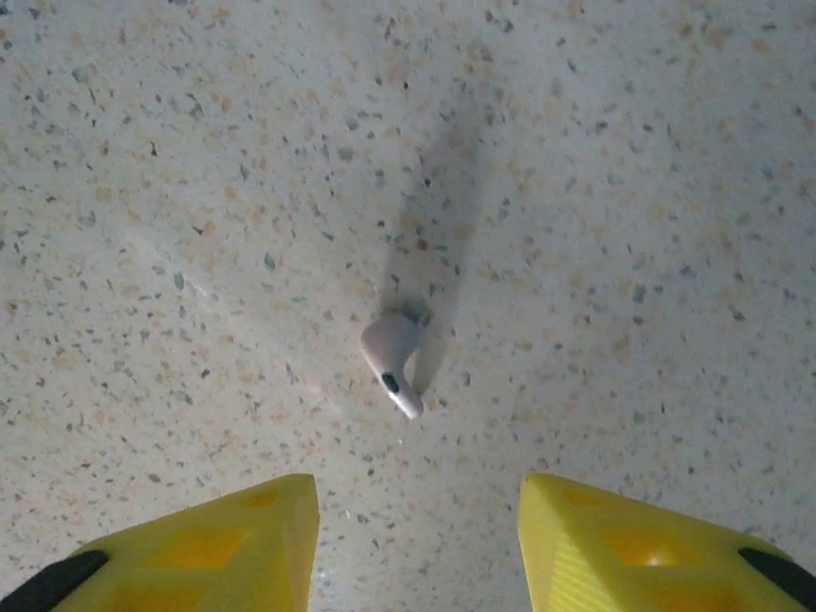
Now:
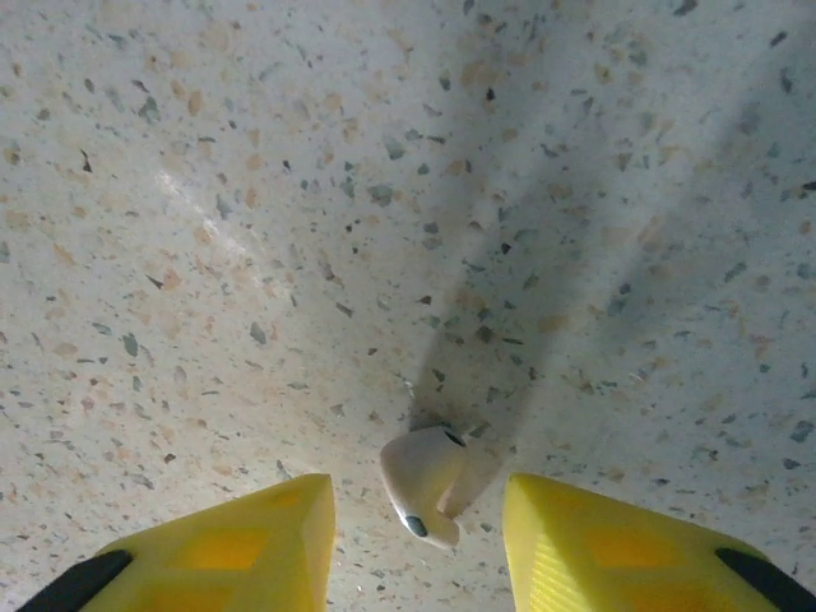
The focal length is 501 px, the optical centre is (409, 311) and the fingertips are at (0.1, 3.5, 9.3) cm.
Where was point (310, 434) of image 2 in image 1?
[309, 337]
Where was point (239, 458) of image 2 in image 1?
[257, 366]
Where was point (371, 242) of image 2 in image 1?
[342, 186]
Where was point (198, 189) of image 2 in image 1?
[227, 160]
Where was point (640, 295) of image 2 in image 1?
[516, 205]
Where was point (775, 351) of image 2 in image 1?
[609, 237]
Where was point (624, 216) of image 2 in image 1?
[496, 153]
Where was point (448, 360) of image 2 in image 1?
[400, 266]
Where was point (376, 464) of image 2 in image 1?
[358, 358]
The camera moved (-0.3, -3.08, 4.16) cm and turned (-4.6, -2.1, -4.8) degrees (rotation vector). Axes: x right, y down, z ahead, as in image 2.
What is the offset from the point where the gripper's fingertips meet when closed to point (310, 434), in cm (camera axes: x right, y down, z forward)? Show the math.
Match in image 1: (309, 337)
Lens distortion: small
With the camera's turn undone = (309, 337) rotated by (4.6, 2.1, 4.8) degrees = (328, 289)
Parallax in y = 289 - 434 = -145 px
Pixels from centre = 289 - 311 = -22 px
Depth = (focal length * move down - pixels from centre * move ahead) / parallax = (501 * (-3.08) - (-22) * 4.16) / (-145) = (-1543.08 - (-91.52)) / (-145) = -1451.56 / (-145) = 10.0 cm
Right of the camera = (x - centre x) * depth / focal length = (310 - 409) * 10.0 / 501 = -2.0 cm
Down from the camera = (y - centre y) * depth / focal length = (434 - 311) * 10.0 / 501 = 2.5 cm
From the fingertips = (right, down, depth) - fingertips = (-2.0, 2.5, 10.0) - (0.1, 3.5, 9.3) = (-2.1, -1.0, 0.7) cm
Would the fingertips close on that exact spot? maybe
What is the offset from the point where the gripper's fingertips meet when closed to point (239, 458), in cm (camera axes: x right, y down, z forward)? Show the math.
Match in image 1: (257, 366)
Lens distortion: small
With the camera's turn undone = (257, 366) rotated by (4.6, 2.1, 4.8) degrees = (275, 313)
Parallax in y = 313 - 458 = -145 px
Pixels from centre = 313 - 311 = 2 px
Depth = (focal length * move down - pixels from centre * move ahead) / parallax = (501 * (-3.08) - 2 * 4.16) / (-145) = (-1543.08 - 8.32) / (-145) = -1551.4 / (-145) = 10.7 cm
Right of the camera = (x - centre x) * depth / focal length = (239 - 409) * 10.7 / 501 = -3.6 cm
Down from the camera = (y - centre y) * depth / focal length = (458 - 311) * 10.7 / 501 = 3.1 cm
From the fingertips = (right, down, depth) - fingertips = (-3.6, 3.1, 10.7) - (0.1, 3.5, 9.3) = (-3.7, -0.4, 1.4) cm
Would the fingertips close on that exact spot? maybe
